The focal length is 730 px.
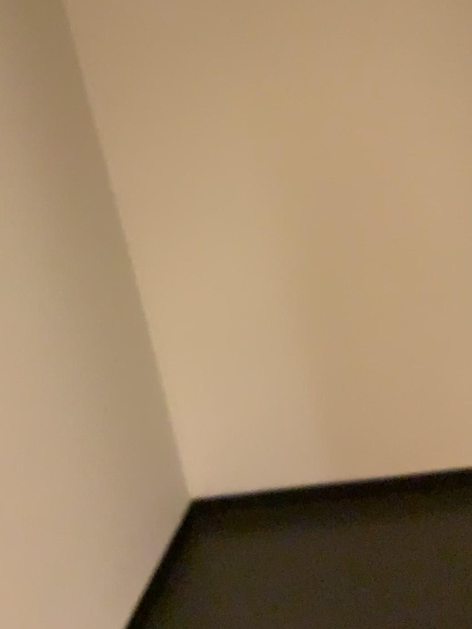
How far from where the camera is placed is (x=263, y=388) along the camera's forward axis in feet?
10.7

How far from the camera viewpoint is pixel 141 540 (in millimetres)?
2885

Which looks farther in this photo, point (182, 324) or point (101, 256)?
point (182, 324)

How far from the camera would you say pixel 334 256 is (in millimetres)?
3051

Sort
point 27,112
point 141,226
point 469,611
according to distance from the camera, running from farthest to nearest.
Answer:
point 141,226
point 27,112
point 469,611

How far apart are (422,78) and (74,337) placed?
65.0 inches

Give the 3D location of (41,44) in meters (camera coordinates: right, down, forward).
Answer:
(-0.75, -1.03, 2.75)

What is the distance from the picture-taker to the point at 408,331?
3.07 metres

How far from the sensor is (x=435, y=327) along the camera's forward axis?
9.99ft

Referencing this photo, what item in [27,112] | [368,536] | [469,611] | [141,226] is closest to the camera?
[469,611]

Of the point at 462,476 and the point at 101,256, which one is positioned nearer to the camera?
the point at 101,256

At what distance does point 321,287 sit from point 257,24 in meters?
1.10

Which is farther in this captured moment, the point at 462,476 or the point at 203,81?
the point at 462,476

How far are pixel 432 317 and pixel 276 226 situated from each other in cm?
74

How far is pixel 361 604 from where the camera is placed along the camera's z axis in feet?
8.21

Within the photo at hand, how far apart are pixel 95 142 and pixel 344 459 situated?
5.73 ft

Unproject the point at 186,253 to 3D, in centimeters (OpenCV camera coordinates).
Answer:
(-22, -26, 317)

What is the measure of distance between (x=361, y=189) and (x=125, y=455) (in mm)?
1415

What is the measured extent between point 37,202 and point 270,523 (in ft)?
5.41

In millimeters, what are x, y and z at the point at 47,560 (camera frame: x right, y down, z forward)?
(-544, 709, 2155)

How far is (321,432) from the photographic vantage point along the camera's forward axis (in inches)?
128

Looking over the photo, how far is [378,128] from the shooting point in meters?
2.90

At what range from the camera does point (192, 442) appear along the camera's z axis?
11.1 ft
